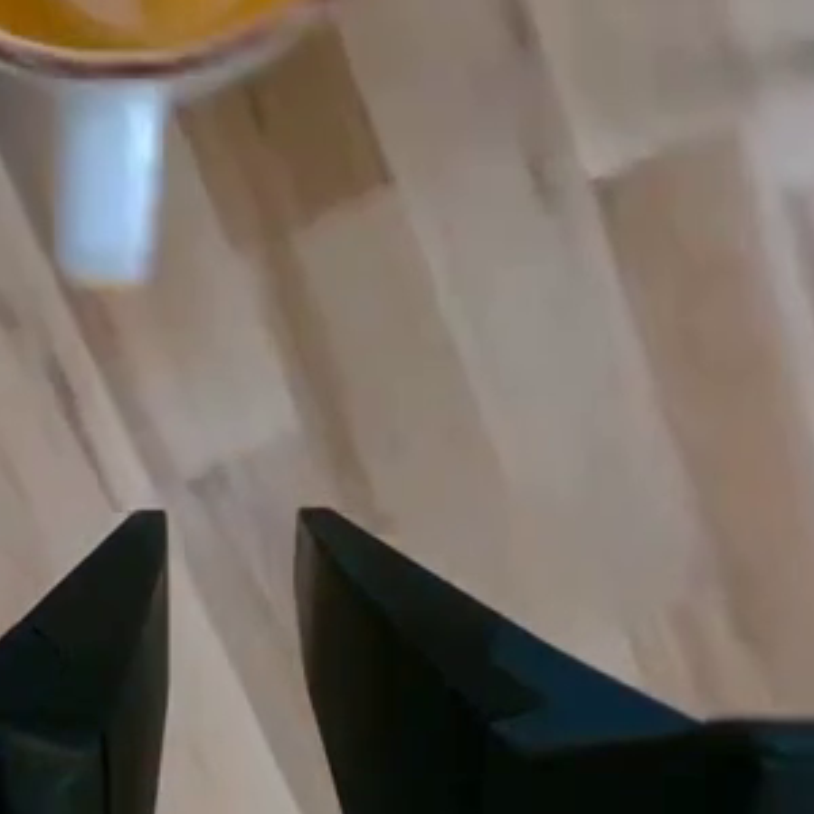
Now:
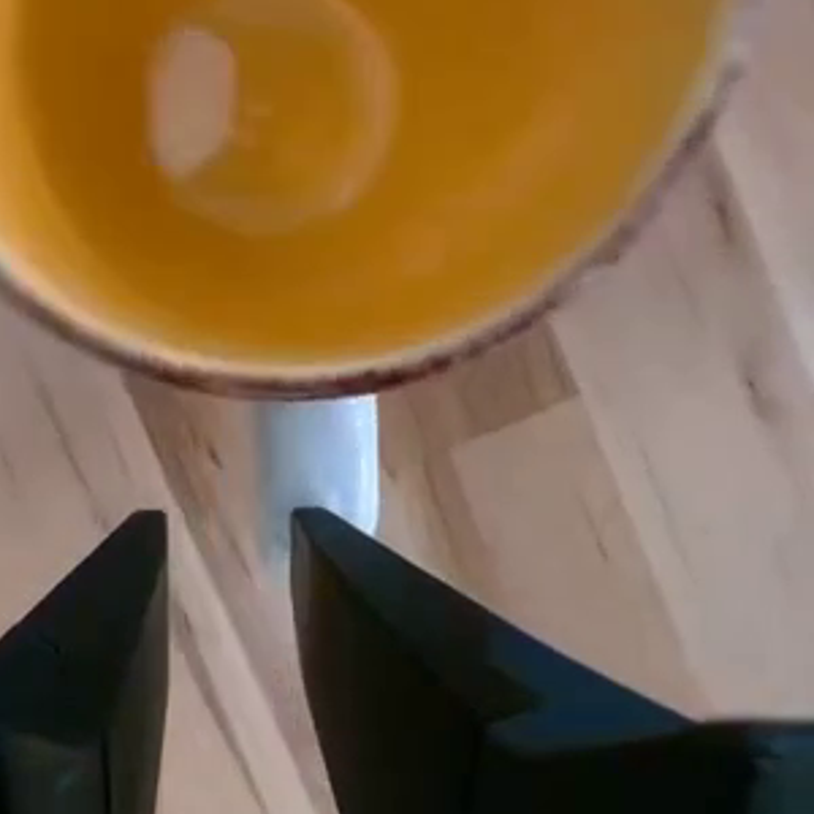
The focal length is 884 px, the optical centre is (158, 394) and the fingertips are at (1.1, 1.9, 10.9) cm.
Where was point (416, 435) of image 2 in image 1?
[257, 212]
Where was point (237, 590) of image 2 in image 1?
[107, 352]
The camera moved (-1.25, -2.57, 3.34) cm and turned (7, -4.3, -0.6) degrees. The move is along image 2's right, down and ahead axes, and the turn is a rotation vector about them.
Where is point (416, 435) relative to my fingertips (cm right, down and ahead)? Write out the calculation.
In image 1: (257, 212)
Lens distortion: small
Corrected for the turn = (257, 212) rotated by (-7, 4.3, 0.6) degrees = (324, 322)
Disparity in y = 322 - 435 = -113 px
Pixels from centre = 322 - 394 = -72 px
Depth = (focal length * move down - pixels from centre * move ahead) / disparity = (884 * (-2.57) - (-72) * 3.34) / (-113) = (-2271.88 - (-240.48)) / (-113) = -2031.4 / (-113) = 18.0 cm
Right of the camera = (x - centre x) * depth / focal length = (416 - 158) * 18.0 / 884 = 5.3 cm
Down from the camera = (y - centre y) * depth / focal length = (435 - 394) * 18.0 / 884 = 0.8 cm
From the fingertips = (right, down, depth) - fingertips = (5.3, 0.8, 18.0) - (1.1, 1.9, 10.9) = (4.2, -1.1, 7.1) cm
Between the fingers? no
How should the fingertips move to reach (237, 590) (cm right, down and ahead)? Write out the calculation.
In image 1: (107, 352)
Lens distortion: small
Corrected for the turn = (107, 352) rotated by (-7, 4.3, 0.6) degrees = (173, 460)
Disparity in y = 460 - 590 = -130 px
Pixels from centre = 460 - 394 = 66 px
Depth = (focal length * move down - pixels from centre * move ahead) / disparity = (884 * (-2.57) - 66 * 3.34) / (-130) = (-2271.88 - 220.44) / (-130) = -2492.32 / (-130) = 19.2 cm
Right of the camera = (x - centre x) * depth / focal length = (237 - 158) * 19.2 / 884 = 1.7 cm
Down from the camera = (y - centre y) * depth / focal length = (590 - 394) * 19.2 / 884 = 4.3 cm
From the fingertips = (right, down, depth) - fingertips = (1.7, 4.3, 19.2) - (1.1, 1.9, 10.9) = (0.6, 2.4, 8.3) cm
Between the fingers? no
